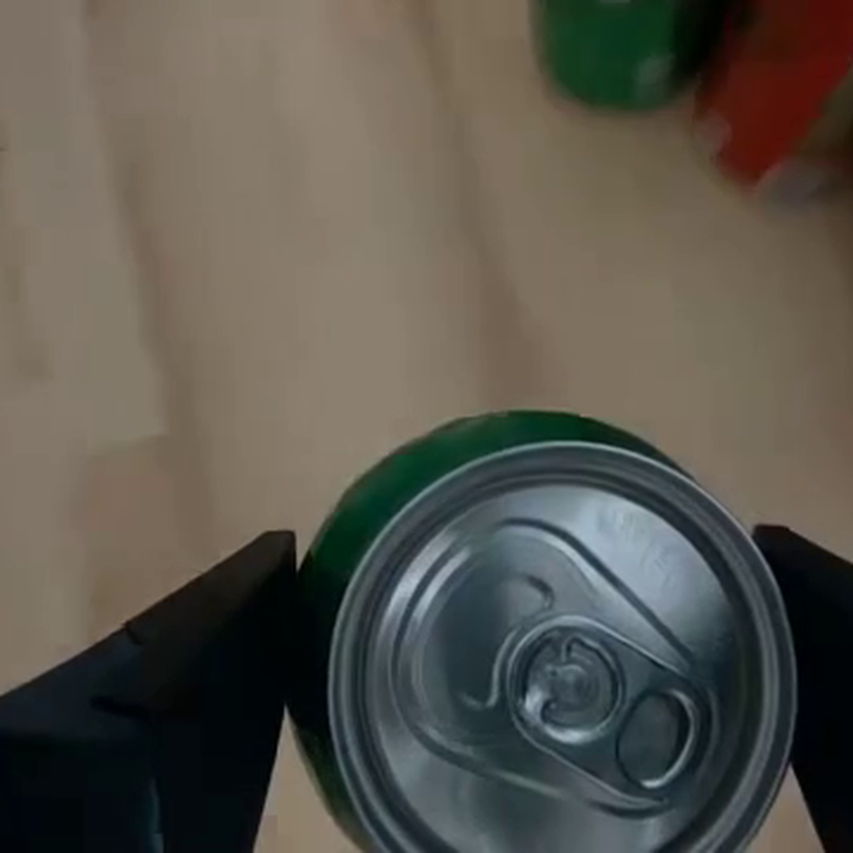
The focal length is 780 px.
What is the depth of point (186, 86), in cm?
31.3
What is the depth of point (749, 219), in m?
0.271
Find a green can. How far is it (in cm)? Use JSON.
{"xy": [621, 46], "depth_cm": 25.1}
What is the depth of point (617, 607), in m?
0.085
